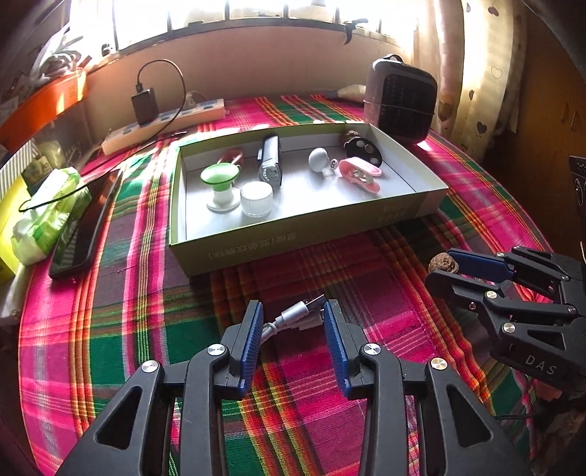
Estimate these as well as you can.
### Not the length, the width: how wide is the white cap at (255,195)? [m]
About 0.025 metres

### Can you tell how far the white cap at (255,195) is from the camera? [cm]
About 17.4 centimetres

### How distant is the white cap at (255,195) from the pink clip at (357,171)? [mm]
About 108 millimetres

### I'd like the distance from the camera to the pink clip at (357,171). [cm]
About 21.2 centimetres

